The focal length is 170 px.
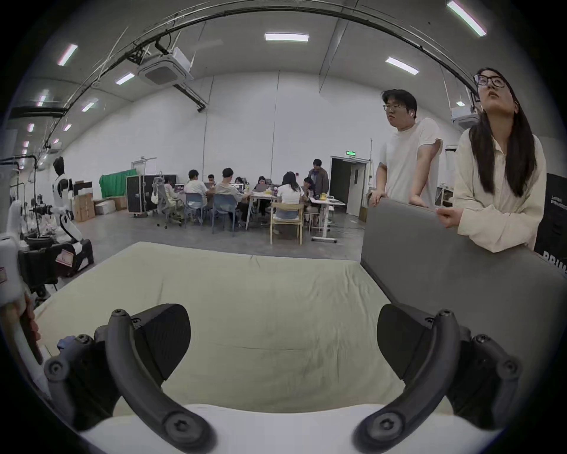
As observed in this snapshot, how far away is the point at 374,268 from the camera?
3.269ft

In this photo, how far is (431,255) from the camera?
1.674 feet

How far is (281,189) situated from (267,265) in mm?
1914

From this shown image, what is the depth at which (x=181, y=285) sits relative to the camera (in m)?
0.762

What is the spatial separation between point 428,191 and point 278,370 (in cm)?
103.5

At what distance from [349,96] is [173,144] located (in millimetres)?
6880

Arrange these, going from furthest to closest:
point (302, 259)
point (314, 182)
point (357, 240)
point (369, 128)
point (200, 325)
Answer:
point (369, 128) > point (314, 182) > point (357, 240) > point (302, 259) > point (200, 325)

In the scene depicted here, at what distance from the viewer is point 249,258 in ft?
3.833

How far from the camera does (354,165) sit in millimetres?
6193

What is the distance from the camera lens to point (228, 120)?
4.943m

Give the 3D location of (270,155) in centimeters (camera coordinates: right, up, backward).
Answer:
(-42.6, 242.4, -536.7)

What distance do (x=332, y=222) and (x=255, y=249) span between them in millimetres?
3054

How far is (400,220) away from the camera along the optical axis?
75.5cm

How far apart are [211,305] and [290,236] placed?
8.918ft

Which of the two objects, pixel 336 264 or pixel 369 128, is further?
pixel 369 128

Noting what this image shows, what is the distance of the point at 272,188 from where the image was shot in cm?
399.8

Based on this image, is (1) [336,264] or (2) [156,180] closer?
(1) [336,264]

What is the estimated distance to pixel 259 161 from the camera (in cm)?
542.2

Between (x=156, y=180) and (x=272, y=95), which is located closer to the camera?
(x=156, y=180)

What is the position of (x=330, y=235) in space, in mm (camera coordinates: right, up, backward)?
(1061, -170, -3697)

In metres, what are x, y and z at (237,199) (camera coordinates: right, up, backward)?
(-0.853, 0.520, -3.004)

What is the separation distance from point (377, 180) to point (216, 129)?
5.894 meters

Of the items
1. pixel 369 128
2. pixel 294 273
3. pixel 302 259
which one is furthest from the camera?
pixel 369 128
